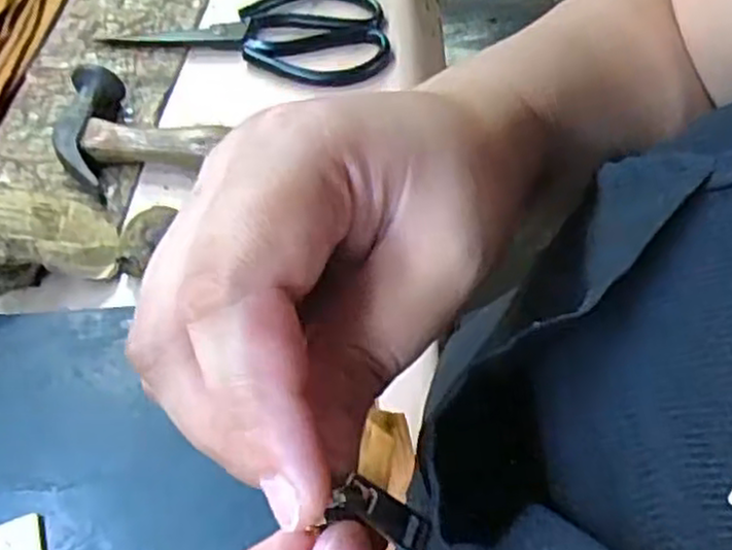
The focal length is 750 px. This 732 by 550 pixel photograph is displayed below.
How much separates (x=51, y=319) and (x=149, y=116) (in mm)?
182

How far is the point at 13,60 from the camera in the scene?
0.559 m

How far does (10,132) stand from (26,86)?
0.137 feet

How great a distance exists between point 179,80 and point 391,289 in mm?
452

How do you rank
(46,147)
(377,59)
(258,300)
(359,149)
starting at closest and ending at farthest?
(258,300) < (359,149) < (46,147) < (377,59)

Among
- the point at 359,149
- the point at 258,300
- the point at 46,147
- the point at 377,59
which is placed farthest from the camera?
the point at 377,59

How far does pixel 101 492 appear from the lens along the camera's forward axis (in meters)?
0.368

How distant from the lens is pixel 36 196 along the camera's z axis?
455mm

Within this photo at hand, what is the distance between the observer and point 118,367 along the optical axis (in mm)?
410

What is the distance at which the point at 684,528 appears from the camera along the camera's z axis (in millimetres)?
163

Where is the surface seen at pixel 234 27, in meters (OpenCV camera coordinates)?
(-0.096, -0.184, 0.581)

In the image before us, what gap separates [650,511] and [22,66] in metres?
0.536

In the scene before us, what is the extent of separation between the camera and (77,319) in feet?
1.386

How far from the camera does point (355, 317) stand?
0.170 m

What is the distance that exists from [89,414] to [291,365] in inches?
11.29

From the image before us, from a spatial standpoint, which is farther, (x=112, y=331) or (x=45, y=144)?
(x=45, y=144)

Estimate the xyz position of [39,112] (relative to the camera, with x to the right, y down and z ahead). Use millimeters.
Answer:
(-221, -110, 540)

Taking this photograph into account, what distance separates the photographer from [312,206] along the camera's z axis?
0.154 metres

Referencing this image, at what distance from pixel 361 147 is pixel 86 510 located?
0.272 m

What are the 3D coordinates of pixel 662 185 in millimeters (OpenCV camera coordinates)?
(85, -25, 210)

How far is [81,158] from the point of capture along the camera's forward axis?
48.8 cm

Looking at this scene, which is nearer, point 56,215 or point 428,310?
point 428,310

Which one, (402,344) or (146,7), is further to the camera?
(146,7)
